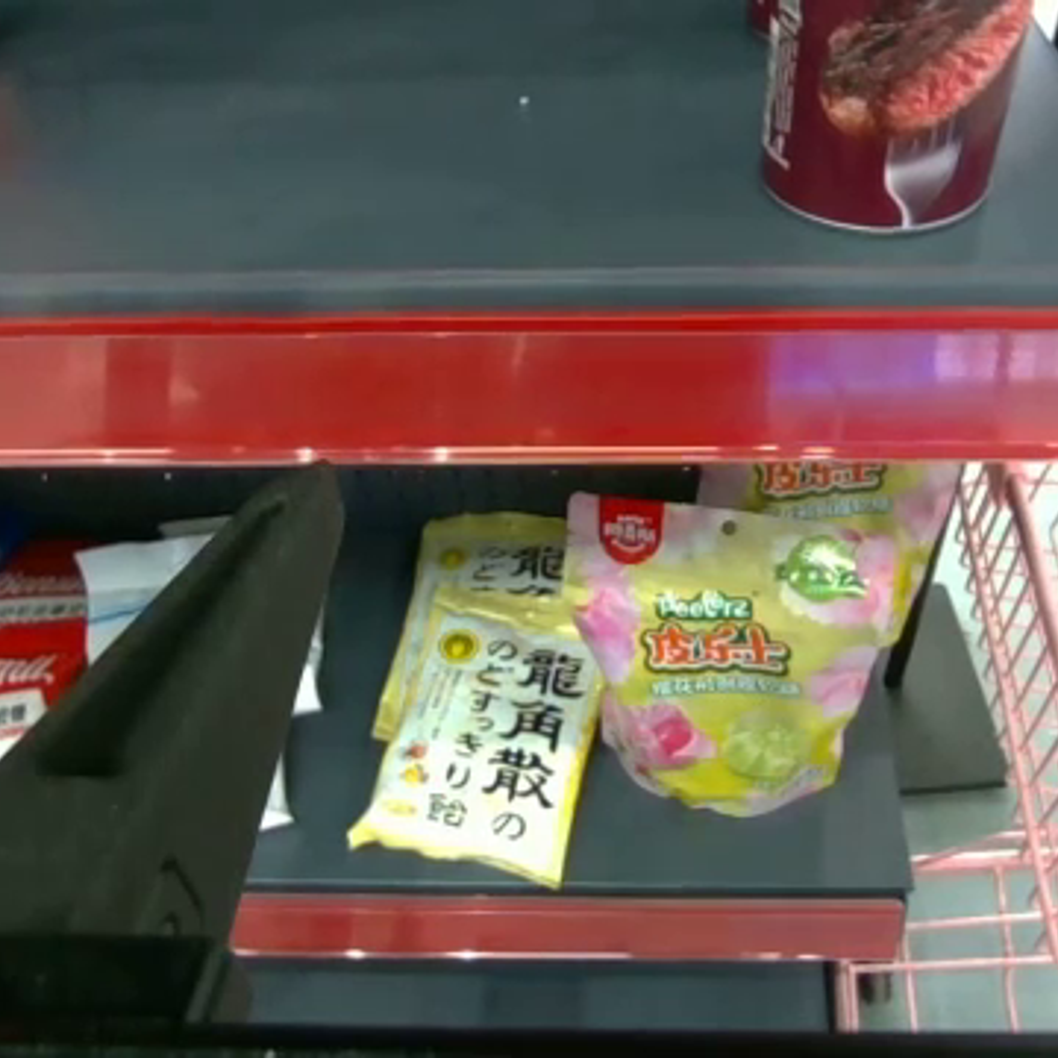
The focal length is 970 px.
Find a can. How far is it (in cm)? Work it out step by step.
Location: (891, 69)
Endpoints: (765, 116), (1003, 116)
Size in the image = 1003 - 765 = 238 px
True size ≈ 6.0 cm
Distance from the camera = focal length × true size / size in the image = 970 × 6.0 / 238 = 24.5 cm
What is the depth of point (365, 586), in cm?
71.1
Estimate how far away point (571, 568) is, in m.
0.515
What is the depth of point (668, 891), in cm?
56.0
